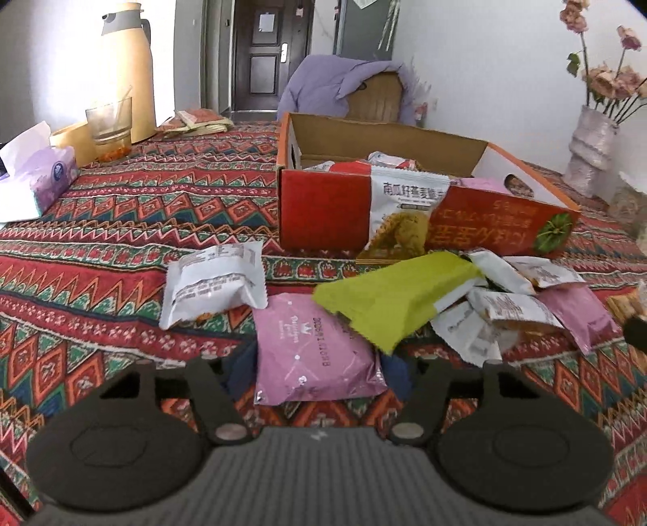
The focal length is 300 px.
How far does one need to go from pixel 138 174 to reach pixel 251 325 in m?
0.32

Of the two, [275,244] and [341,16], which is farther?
[341,16]

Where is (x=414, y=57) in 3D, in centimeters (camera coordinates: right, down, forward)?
(75.5, -170.1, 189.7)

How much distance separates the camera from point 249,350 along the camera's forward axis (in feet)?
0.39

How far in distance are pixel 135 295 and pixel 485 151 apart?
1.674ft

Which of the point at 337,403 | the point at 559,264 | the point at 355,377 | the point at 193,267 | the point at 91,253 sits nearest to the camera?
the point at 355,377

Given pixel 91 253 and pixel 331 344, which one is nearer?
pixel 331 344

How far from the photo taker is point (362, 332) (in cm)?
12.8

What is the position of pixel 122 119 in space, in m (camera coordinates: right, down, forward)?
(-0.323, -0.246, 0.370)

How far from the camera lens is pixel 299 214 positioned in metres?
0.22

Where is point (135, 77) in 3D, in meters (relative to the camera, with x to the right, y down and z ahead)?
(-0.354, -0.369, 0.408)

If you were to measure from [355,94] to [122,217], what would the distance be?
1.07 m

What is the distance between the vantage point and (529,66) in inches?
30.96

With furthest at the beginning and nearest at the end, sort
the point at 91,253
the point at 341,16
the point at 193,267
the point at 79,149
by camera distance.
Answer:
the point at 341,16
the point at 79,149
the point at 91,253
the point at 193,267

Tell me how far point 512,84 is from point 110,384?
4.895 ft

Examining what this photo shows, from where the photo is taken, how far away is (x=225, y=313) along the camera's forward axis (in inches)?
7.44

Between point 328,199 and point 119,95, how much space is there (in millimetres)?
513

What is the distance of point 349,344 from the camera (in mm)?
129

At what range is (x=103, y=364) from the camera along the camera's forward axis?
0.469ft

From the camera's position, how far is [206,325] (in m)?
0.18

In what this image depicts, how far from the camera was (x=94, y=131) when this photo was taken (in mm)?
350

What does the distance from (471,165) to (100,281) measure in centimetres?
52.1

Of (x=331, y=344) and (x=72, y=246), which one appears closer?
(x=331, y=344)
